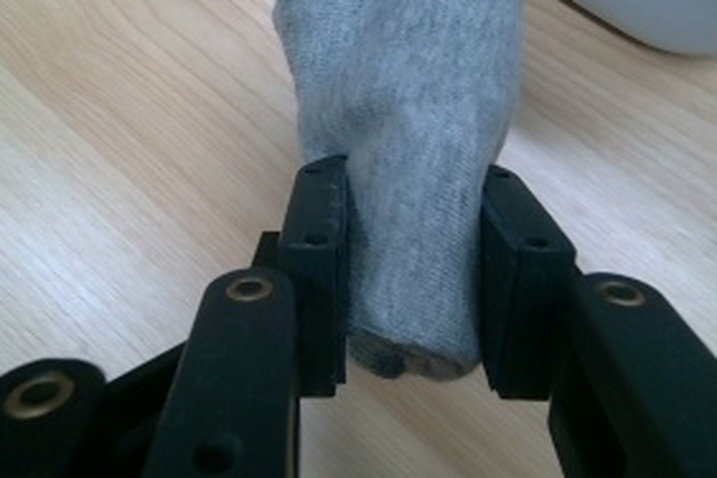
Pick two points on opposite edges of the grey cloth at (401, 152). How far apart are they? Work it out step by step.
True size ≈ 3.6 cm
Endpoints: (303, 152), (497, 152)
Size in pixels = 497 − 303 = 194 px
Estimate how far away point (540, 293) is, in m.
0.074
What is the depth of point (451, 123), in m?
0.085
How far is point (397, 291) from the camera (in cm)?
7.9
